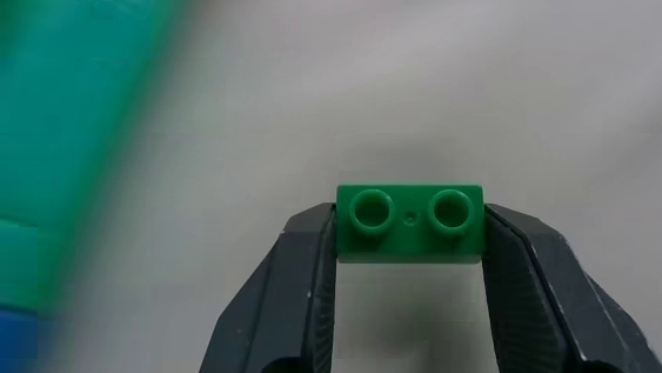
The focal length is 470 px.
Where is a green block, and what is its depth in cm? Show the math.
Location: (388, 224)
Edges: (410, 185), (410, 262)
Size in pixels = 262 − 185 = 77 px
Real size ≈ 1.6 cm
Depth = focal length × real size ÷ size in pixels = 470 × 1.6 ÷ 77 = 9.8 cm
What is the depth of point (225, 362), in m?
0.06
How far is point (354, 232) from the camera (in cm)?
9.7
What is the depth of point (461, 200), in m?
0.10
